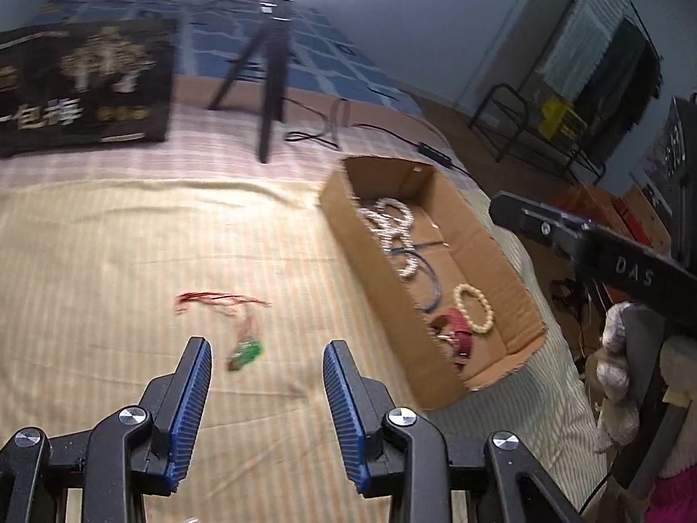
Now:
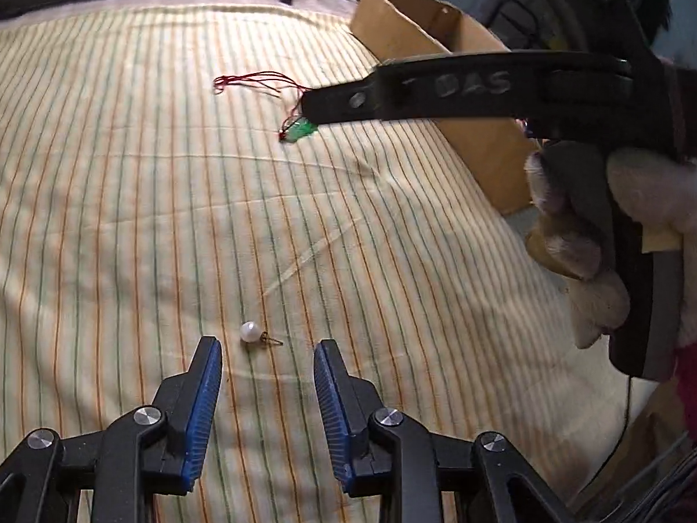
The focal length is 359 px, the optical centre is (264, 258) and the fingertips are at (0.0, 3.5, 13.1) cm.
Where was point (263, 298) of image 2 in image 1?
[202, 502]
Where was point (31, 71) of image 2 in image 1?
[22, 256]
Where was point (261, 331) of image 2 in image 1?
out of view
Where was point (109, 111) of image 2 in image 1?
[89, 326]
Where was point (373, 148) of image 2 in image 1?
[309, 366]
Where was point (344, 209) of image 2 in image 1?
[272, 433]
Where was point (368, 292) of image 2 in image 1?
[280, 500]
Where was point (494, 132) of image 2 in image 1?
[427, 349]
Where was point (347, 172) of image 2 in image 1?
[281, 396]
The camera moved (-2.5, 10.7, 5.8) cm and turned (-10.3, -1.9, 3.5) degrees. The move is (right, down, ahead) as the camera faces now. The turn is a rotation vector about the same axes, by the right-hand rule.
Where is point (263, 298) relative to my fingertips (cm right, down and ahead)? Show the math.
Match in image 1: (202, 502)
Lens distortion: too large to triangulate
Estimated depth ≈ 16.2 cm
Right of the camera = (x − centre x) × depth ÷ focal length = (263 − 264) × 16.2 ÷ 359 = 0.0 cm
Down from the camera = (y − centre y) × depth ÷ focal length = (298 − 258) × 16.2 ÷ 359 = 1.8 cm
From the fingertips = (right, down, depth) − fingertips = (0.0, 1.8, 16.2) − (0.0, 3.5, 13.1) = (0.0, -1.7, 3.1) cm
Between the fingers? no
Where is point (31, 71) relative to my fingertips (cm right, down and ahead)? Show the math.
Match in image 1: (22, 256)
Lens distortion: too large to triangulate
Estimated depth ≈ 20.3 cm
Right of the camera ≈ -17.9 cm
Down from the camera ≈ -14.3 cm
From the fingertips = (right, down, depth) − fingertips = (-17.9, -14.3, 20.3) − (0.0, 3.5, 13.1) = (-17.9, -17.8, 7.2) cm
Between the fingers? no
